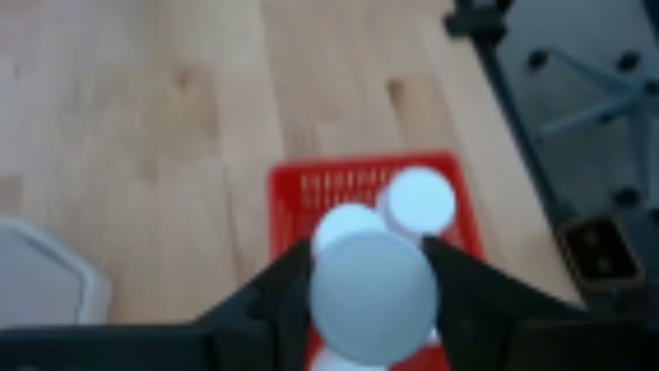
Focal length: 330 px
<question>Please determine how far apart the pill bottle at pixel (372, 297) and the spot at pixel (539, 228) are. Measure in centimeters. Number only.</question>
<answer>22</answer>
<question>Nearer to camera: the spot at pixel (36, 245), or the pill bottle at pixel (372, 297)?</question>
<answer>pill bottle at pixel (372, 297)</answer>
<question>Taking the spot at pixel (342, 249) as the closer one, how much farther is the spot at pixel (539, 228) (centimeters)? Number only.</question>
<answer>16</answer>
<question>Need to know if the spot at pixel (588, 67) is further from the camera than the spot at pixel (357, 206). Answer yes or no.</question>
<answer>Yes</answer>
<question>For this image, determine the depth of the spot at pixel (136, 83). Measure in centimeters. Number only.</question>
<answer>27</answer>
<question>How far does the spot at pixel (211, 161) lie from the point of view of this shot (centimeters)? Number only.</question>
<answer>25</answer>
